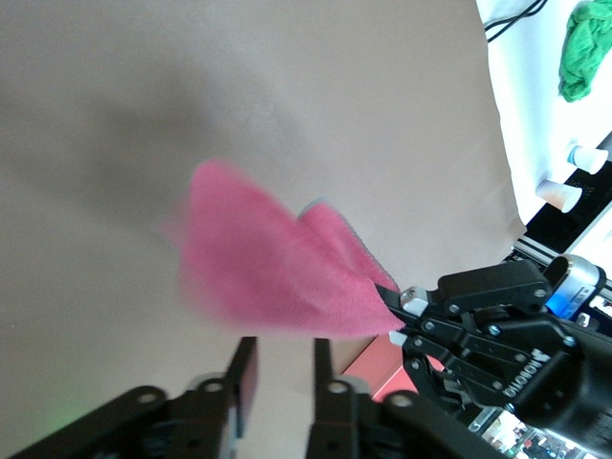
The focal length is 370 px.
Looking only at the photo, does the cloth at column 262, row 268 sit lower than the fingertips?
no
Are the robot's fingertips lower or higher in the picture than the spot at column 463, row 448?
higher
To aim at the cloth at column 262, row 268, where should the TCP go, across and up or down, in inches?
left by 0.8, up by 1.3
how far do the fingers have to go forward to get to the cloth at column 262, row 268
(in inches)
3.1
